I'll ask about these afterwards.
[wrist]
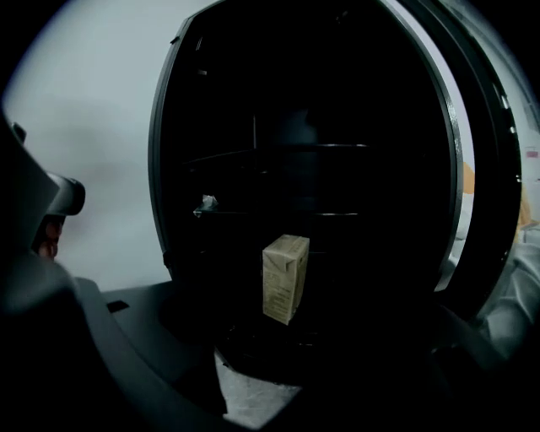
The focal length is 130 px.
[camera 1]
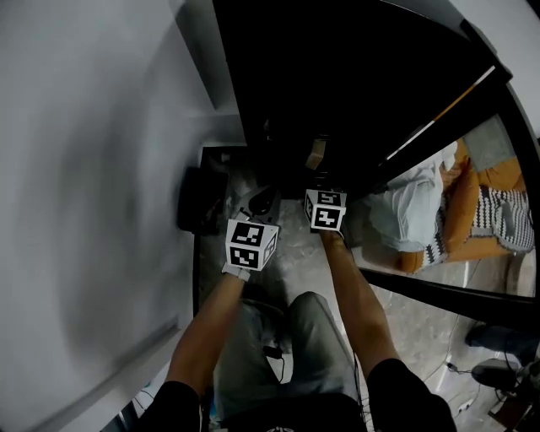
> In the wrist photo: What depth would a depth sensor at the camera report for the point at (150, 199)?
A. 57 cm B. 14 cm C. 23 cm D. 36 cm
B
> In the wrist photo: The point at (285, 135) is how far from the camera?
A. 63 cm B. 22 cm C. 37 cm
C
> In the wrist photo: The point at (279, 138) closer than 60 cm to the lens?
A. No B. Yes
B
